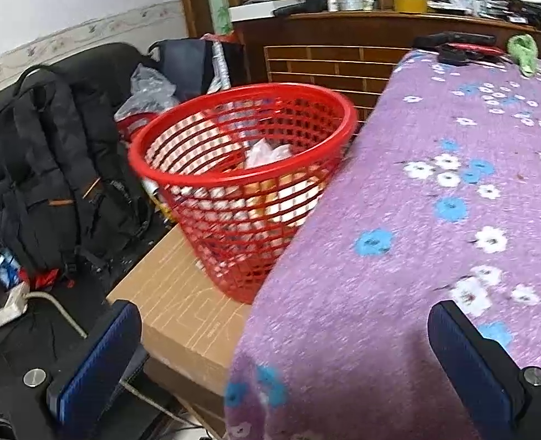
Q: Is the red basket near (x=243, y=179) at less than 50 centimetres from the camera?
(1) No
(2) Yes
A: 2
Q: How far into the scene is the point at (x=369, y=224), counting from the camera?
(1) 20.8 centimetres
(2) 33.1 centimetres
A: 1
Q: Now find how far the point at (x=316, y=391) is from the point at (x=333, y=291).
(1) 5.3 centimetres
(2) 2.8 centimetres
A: 1
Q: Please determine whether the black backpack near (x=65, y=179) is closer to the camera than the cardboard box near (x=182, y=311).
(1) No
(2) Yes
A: 1
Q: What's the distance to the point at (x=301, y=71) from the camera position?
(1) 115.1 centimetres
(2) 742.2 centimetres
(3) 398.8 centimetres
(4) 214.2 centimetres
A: 1
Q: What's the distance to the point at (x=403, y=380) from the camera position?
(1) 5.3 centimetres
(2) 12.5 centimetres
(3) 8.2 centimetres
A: 2
